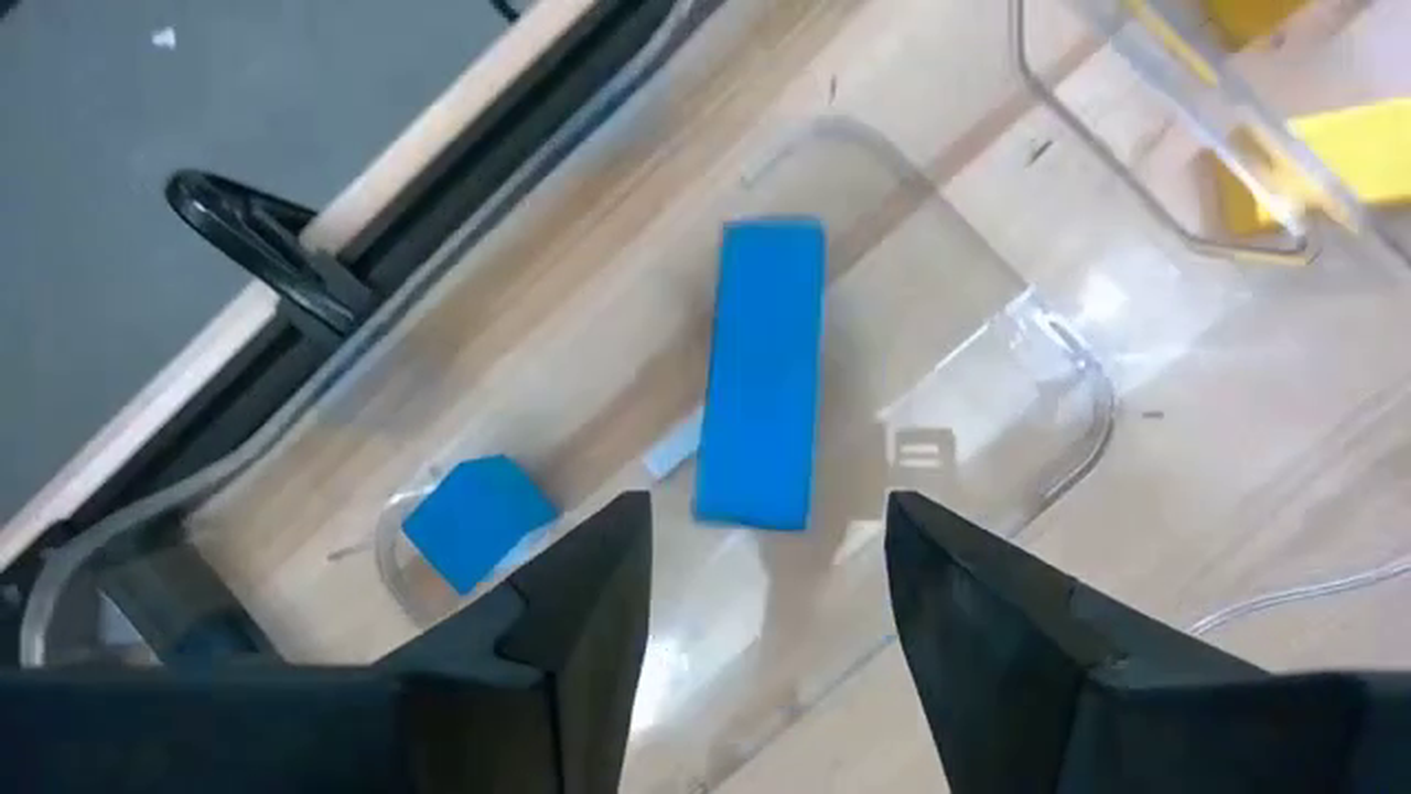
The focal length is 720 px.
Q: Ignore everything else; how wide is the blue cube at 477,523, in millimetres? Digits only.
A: 40
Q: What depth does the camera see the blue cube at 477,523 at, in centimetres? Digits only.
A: 21.7
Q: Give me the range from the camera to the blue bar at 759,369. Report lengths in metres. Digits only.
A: 0.209
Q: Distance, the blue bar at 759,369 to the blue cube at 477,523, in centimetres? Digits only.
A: 9.8
